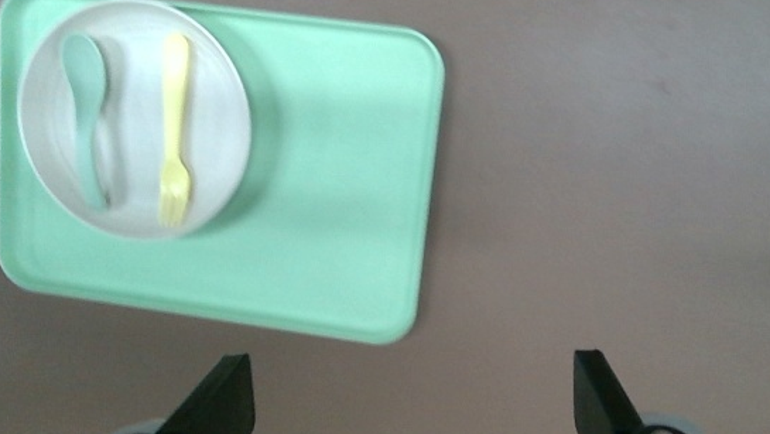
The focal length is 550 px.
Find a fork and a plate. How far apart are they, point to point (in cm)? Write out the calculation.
Fork: at (174, 174), depth ≈ 46.3 cm
Plate: at (130, 28), depth ≈ 45.1 cm
Gap in the image plane ≈ 12.5 cm
Depth gap = 46.3 - 45.1 = 1.2 cm
Distance = √(gap in the image plane² + depth gap²) = √(12.5² + 1.2²) = 12.6 cm
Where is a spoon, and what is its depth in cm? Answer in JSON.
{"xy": [81, 54], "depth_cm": 44.4}
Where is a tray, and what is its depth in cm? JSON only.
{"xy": [312, 250], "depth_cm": 47.0}
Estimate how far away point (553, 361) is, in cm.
46.8
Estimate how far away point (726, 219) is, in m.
0.442
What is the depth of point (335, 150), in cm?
45.8
